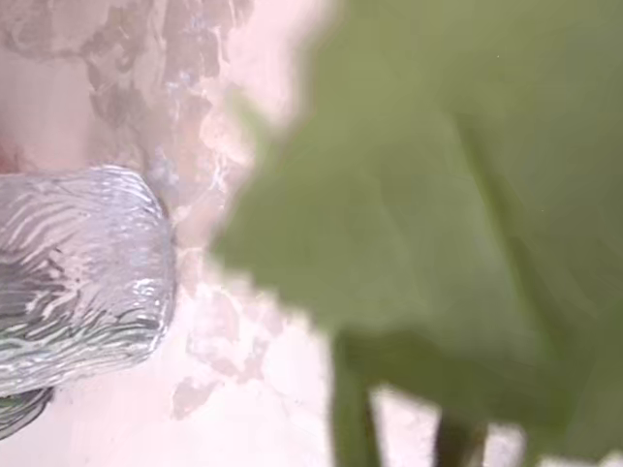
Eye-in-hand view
range to the spot at pixel (218, 32) - 246 millimeters
depth reading for the spot at pixel (36, 371) - 256 millimeters
the spot at pixel (7, 338) z-depth - 240 millimeters
closer to camera (the spot at pixel (79, 438) vs the spot at pixel (192, 49)) - the spot at pixel (192, 49)
shallower of the spot at pixel (156, 395) and the spot at pixel (193, 8) - the spot at pixel (193, 8)
